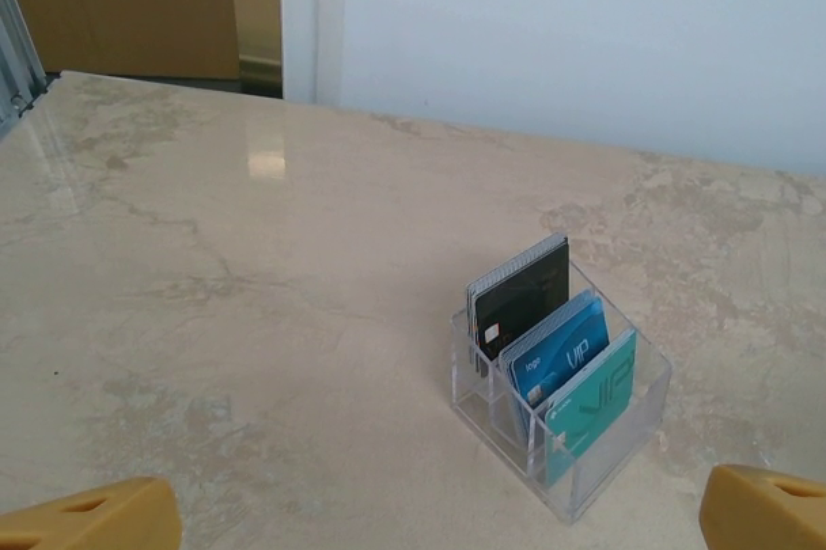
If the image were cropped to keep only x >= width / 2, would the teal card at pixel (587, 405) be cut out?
no
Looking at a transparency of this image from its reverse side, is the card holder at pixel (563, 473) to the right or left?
left
